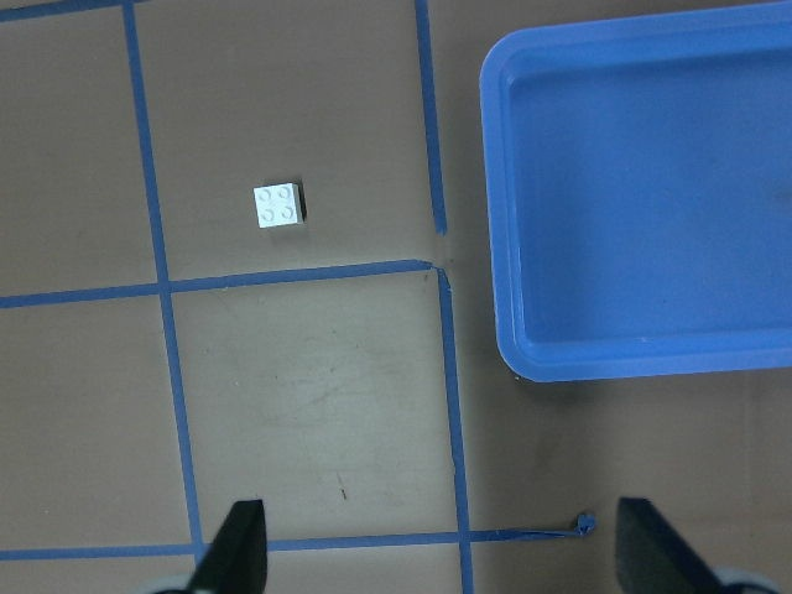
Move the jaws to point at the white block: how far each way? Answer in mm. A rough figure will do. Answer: 111 millimetres to the left, then 95 millimetres up
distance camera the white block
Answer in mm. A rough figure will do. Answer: approximately 461 millimetres
